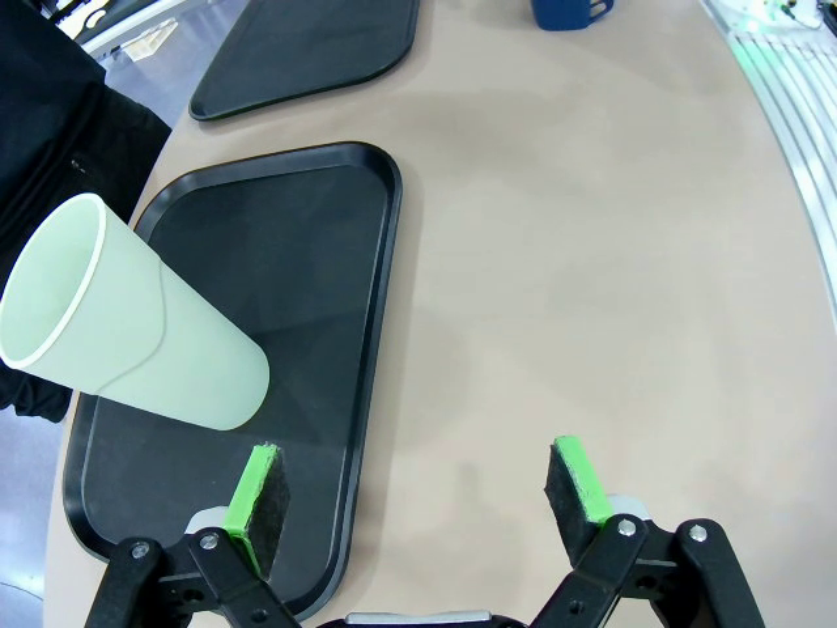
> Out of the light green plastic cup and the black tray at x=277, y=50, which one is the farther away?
the black tray
